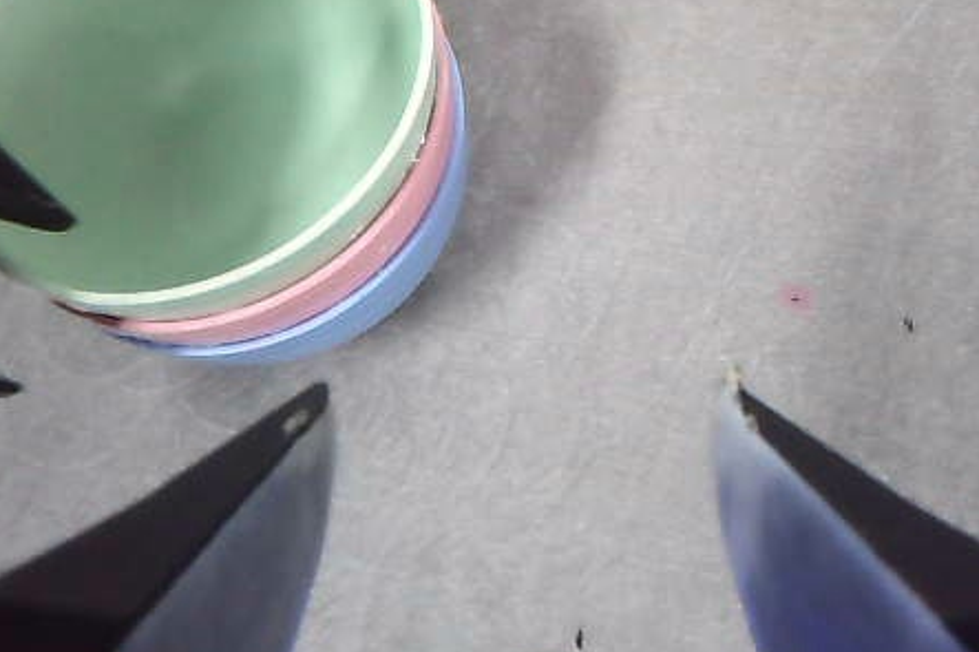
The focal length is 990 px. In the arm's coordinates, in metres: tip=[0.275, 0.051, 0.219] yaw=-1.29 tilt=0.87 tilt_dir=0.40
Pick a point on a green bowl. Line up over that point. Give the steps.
Green bowl: at (188, 89)
Where the gripper would land: (605, 604)
Offset right in the image ≈ -0.144 m
Offset up in the image ≈ 0.172 m
Image right, in the arm's axes = (cos(yaw), sin(yaw)) = (cos(-1.29), sin(-1.29)) = (0.277, -0.961)
Image up, in the arm's axes = (-sin(yaw), cos(yaw)) = (0.961, 0.277)
Move = offset right * image right + offset up * image up = -0.144 * (0.277, -0.961) + 0.172 * (0.961, 0.277) = (0.125, 0.186) m
Target = tip + move = (0.275, 0.051) + (0.125, 0.186) = (0.400, 0.237) m
Distance to move = sqrt(0.125^2 + 0.186^2) = 0.224 m
Lined up before the move (within 0.02 m)? 0.224 >= 0.02, so no
